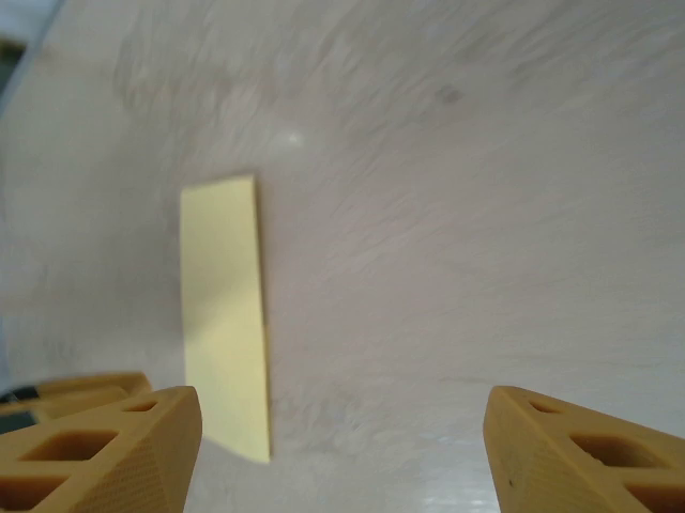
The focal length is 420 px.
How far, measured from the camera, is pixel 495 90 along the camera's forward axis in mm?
193

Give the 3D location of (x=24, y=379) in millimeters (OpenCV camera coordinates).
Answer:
(-452, 180, 598)

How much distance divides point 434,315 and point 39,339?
567 millimetres

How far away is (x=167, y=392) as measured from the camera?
0.09m

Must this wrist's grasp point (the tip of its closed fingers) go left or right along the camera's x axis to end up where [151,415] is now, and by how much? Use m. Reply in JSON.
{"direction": "left", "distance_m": 0.035}

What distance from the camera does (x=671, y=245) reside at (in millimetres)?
157

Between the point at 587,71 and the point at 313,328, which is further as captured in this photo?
the point at 313,328

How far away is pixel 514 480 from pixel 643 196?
0.14 metres

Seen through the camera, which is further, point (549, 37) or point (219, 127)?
point (219, 127)

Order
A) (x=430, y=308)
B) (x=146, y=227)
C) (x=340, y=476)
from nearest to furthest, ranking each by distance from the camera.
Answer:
(x=430, y=308) < (x=340, y=476) < (x=146, y=227)

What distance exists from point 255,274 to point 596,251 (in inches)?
8.14

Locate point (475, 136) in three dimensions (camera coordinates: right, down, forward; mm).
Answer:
(64, -56, 200)

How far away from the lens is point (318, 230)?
260 millimetres

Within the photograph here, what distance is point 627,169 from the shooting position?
165mm

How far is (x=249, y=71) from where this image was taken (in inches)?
11.37

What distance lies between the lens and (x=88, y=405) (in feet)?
0.64

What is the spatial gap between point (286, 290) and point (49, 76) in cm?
44.2

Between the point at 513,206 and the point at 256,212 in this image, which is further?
the point at 256,212

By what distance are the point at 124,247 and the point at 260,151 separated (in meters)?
0.20

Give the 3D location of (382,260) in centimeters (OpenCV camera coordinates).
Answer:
(2.4, 0.3, 23.3)

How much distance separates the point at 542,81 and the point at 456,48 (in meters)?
0.04

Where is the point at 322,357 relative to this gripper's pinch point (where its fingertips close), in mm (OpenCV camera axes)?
(-11, 31, 168)

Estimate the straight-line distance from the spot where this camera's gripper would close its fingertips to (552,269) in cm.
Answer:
13.0

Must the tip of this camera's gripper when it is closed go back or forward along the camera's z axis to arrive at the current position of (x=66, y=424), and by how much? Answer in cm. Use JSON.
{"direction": "back", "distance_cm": 2.1}

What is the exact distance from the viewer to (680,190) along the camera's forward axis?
0.15m

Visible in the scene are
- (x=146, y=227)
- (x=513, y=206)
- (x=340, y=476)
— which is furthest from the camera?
(x=146, y=227)

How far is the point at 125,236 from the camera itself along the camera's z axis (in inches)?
15.84
